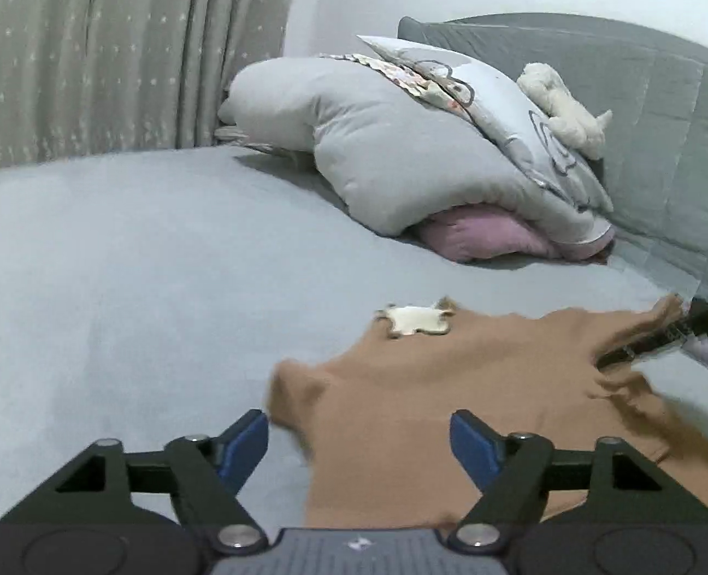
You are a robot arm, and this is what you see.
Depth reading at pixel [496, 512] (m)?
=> 0.062 m from the camera.
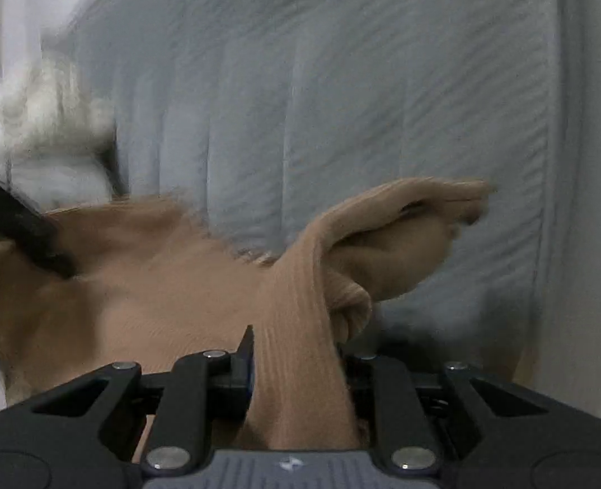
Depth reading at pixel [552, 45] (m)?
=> 0.269 m from the camera.
